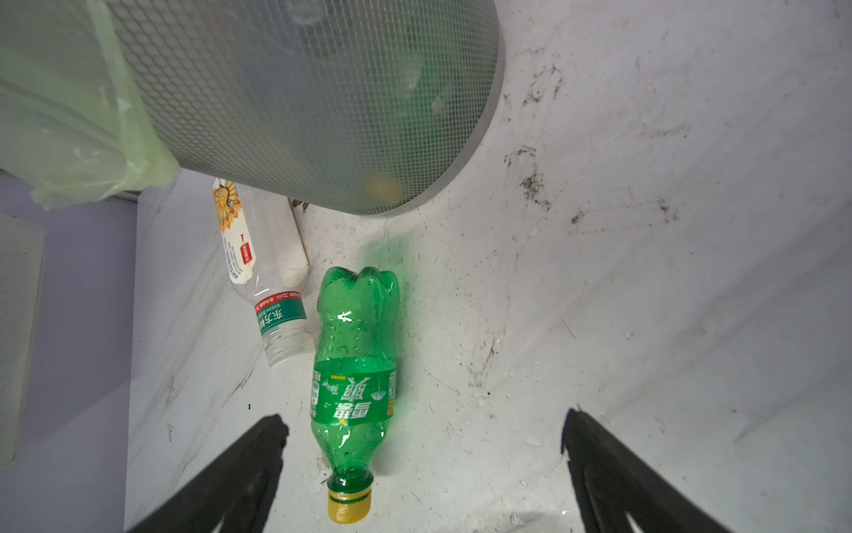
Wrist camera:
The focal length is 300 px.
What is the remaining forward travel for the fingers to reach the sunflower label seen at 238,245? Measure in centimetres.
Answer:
Roughly 19.2 cm ahead of the tips.
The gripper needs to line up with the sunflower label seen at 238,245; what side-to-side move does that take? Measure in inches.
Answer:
Probably 6.9 in left.
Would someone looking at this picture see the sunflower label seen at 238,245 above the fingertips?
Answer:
Yes.
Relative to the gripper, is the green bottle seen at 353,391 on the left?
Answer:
yes
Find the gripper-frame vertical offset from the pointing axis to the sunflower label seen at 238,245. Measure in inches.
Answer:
Move the gripper 1.0 in down.
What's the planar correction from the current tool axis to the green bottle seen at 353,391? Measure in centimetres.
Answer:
You'd move 4.6 cm left and 7.3 cm down.
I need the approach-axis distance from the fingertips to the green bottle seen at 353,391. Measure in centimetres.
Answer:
Around 7.7 cm forward.
